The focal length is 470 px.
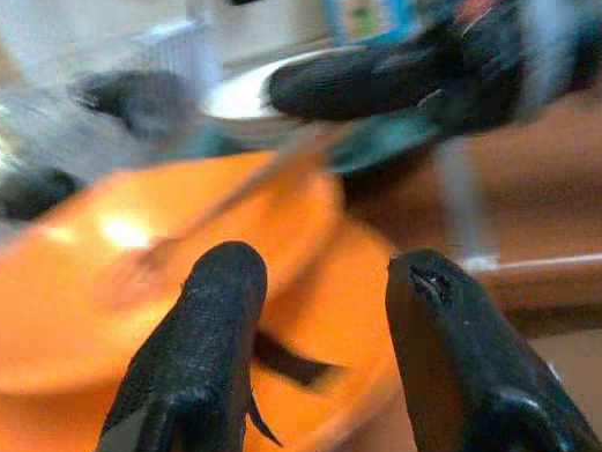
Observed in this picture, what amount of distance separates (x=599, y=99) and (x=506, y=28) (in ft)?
0.213

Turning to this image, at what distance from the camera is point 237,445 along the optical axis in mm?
67

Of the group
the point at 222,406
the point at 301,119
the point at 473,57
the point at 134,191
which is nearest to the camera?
the point at 222,406

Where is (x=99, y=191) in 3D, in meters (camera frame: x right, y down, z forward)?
(-0.130, -0.022, 0.295)

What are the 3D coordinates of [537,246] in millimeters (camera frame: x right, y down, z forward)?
(127, 11, 254)

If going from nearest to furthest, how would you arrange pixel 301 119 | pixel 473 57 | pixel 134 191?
pixel 473 57 < pixel 301 119 < pixel 134 191

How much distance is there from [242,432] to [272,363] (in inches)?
5.67

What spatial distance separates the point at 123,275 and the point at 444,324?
9.40 inches

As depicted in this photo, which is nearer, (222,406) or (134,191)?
(222,406)

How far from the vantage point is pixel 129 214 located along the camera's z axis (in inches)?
11.52

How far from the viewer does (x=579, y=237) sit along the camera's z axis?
0.253m

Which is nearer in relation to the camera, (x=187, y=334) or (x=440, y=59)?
(x=187, y=334)

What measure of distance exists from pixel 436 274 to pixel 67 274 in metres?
0.235

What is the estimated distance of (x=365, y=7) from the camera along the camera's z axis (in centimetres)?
59.1

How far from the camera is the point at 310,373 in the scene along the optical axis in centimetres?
19.6

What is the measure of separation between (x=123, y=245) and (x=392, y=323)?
0.225m

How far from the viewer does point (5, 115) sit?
0.458 m

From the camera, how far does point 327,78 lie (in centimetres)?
20.9

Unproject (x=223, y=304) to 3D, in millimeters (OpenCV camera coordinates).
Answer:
(-12, 12, 72)

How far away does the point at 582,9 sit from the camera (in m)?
0.186

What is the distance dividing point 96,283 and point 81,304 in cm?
1.7

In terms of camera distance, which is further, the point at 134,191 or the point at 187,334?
the point at 134,191

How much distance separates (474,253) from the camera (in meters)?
0.259
